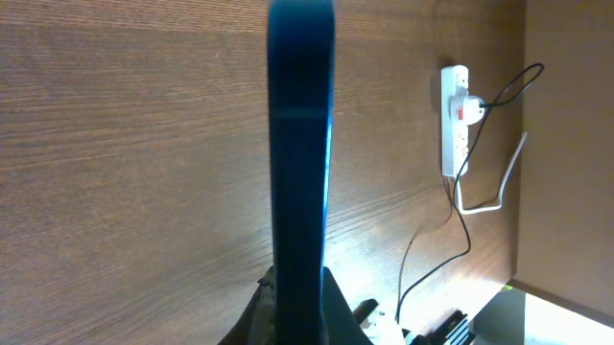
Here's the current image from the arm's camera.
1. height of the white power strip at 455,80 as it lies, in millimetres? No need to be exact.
27mm.
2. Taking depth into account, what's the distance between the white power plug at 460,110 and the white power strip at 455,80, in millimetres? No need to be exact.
63mm.
